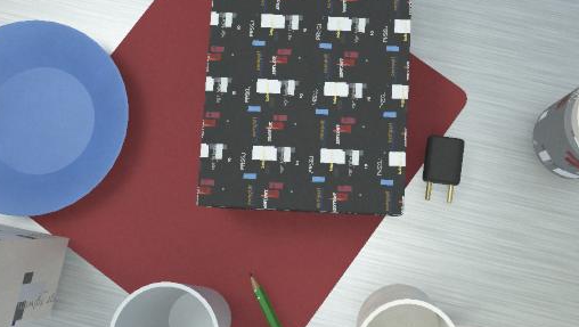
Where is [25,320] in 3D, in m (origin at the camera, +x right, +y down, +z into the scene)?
(-0.210, 0.127, 0.465)

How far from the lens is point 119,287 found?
1.622 feet

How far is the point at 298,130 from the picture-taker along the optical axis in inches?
16.53

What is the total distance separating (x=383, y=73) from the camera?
0.416 meters

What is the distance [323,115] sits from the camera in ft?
1.373

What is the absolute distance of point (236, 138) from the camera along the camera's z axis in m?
0.426

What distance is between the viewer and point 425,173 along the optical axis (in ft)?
1.476

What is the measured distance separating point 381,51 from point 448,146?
10.1cm

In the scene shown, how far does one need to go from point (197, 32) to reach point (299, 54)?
12.9 centimetres

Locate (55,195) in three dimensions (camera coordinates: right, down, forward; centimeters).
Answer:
(-19.9, 2.8, 49.6)

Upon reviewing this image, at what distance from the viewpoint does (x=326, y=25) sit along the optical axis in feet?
1.400

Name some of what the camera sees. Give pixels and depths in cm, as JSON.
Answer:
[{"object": "box", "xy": [307, 83], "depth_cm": 42.3}]

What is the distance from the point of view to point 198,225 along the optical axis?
0.490 m
